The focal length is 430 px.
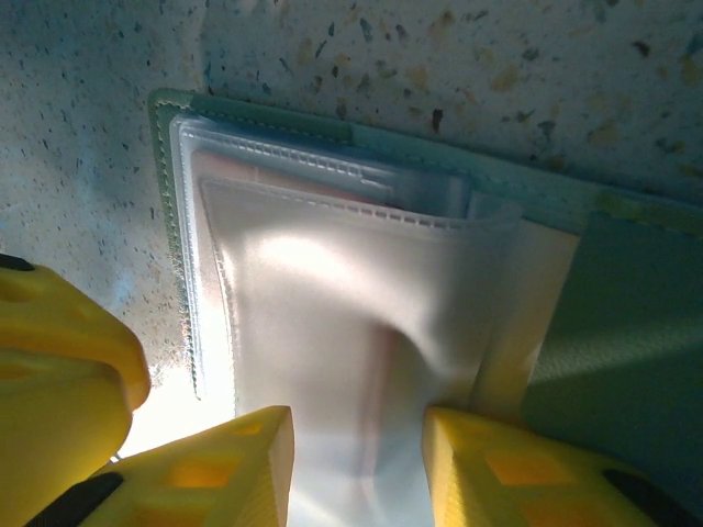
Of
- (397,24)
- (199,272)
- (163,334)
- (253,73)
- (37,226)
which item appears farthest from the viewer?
(37,226)

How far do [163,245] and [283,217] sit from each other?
76 mm

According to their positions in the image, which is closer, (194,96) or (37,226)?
(194,96)

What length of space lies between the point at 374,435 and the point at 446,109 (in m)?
0.070

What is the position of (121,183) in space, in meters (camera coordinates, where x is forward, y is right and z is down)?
(0.145, -0.079, -0.029)

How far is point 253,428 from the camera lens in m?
0.079

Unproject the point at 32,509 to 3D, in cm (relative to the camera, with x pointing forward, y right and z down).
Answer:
(6.3, -4.8, 3.6)

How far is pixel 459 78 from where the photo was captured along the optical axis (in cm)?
6.8

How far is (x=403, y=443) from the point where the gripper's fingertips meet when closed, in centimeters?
1.1

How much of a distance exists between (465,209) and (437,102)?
0.74 inches

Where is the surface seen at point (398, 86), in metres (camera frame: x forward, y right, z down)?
(0.074, 0.008, -0.032)

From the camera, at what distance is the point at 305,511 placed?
0.123 meters

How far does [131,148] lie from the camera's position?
0.133 meters

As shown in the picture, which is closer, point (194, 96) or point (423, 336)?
point (423, 336)

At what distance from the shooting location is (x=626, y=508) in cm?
5.4

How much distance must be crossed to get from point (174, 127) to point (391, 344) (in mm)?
69

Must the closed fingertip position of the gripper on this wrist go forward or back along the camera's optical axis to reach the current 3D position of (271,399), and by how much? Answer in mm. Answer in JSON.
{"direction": "forward", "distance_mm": 21}

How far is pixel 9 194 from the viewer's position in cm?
21.8

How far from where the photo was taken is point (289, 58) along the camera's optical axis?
0.086m

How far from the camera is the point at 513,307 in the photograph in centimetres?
7.1

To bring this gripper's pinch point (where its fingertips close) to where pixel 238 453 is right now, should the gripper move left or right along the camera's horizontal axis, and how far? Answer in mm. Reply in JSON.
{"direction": "left", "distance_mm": 20}

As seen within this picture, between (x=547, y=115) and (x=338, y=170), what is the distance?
0.111 feet

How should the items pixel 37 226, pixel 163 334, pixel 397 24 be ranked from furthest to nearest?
pixel 37 226, pixel 163 334, pixel 397 24

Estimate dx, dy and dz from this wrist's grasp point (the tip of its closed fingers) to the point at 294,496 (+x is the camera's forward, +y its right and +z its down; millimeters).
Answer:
(30, -18, 31)

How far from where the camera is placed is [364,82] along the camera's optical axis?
0.257ft

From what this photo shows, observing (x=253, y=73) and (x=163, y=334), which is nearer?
(x=253, y=73)

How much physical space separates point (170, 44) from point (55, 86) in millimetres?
74
